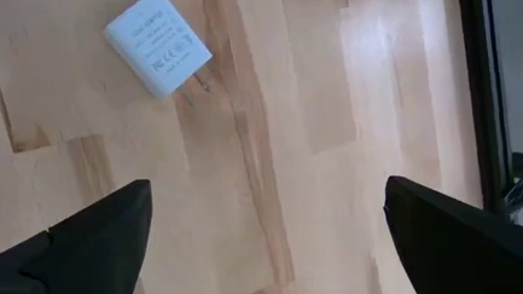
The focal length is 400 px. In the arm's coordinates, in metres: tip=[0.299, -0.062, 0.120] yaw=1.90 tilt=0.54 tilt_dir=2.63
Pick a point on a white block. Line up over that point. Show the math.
White block: pixel (158, 42)
Where the gripper would land: (165, 163)
Error right in the picture ≈ -0.010 m
Error up in the picture ≈ 0.065 m
Picture right, in the arm's axes = (cos(yaw), sin(yaw)) = (cos(1.90), sin(1.90)) = (-0.323, 0.946)
Picture up, in the arm's axes = (-sin(yaw), cos(yaw)) = (-0.946, -0.323)
Move = error right × picture right + error up × picture up = -0.010 × (-0.323, 0.946) + 0.065 × (-0.946, -0.323) = (-0.058, -0.030) m
Goal = tip + move = (0.299, -0.062) + (-0.058, -0.030) = (0.241, -0.092) m
Distance to move = √((-0.058)² + (-0.030)²) = 0.065 m
Lined up to begin with (within 0.02 m)? 0.065 ≥ 0.02, so no
